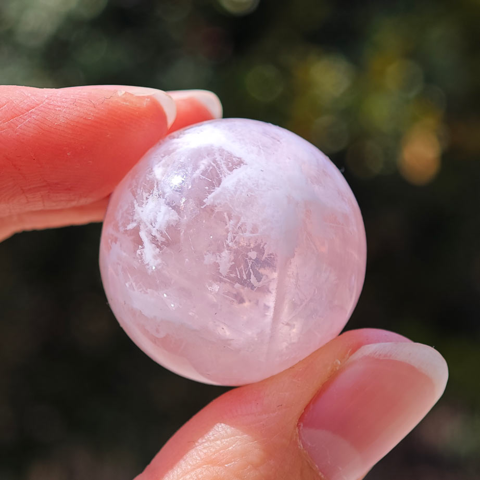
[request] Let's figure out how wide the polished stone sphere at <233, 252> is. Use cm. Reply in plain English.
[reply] I'd estimate 3.0 centimetres.
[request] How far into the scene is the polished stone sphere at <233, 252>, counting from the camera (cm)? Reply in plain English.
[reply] It's about 8.9 centimetres away.
